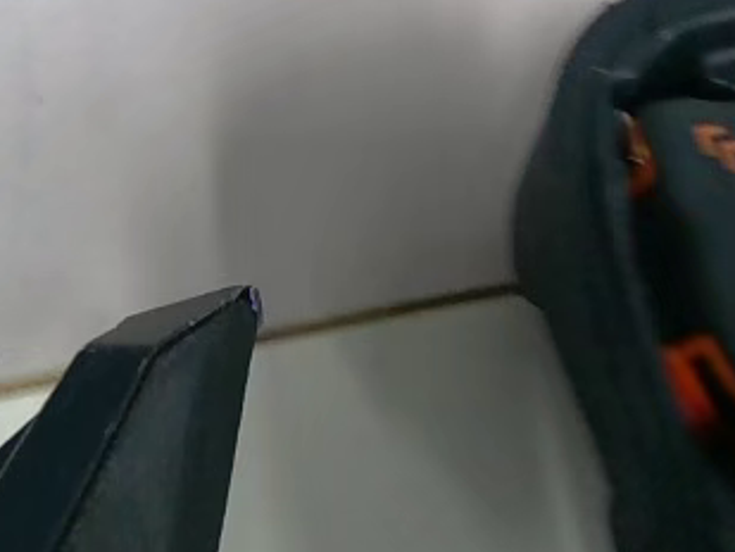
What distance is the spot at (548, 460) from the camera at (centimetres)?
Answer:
Around 12.4 centimetres.
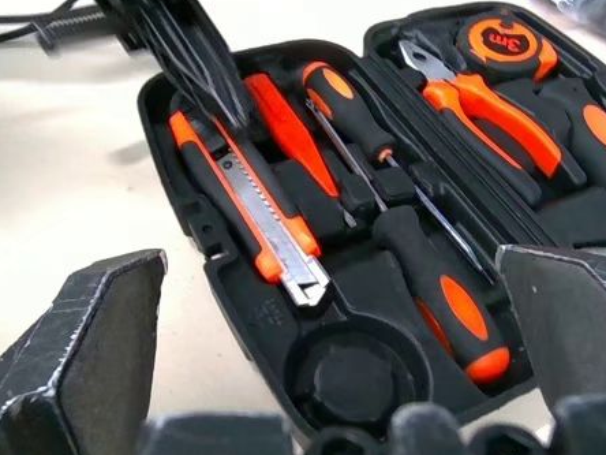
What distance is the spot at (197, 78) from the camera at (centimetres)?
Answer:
Around 26.4 centimetres.
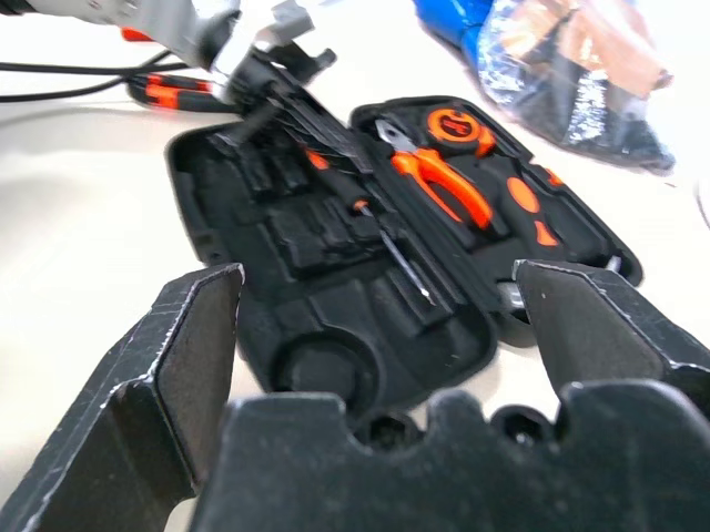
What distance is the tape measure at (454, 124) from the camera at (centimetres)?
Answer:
Around 38.5 centimetres.
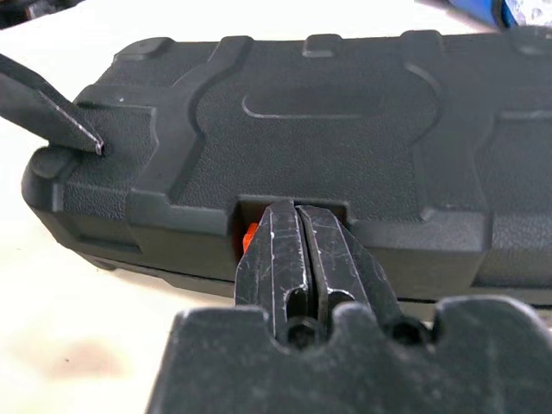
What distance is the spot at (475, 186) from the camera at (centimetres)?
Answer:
Around 10.2 centimetres.
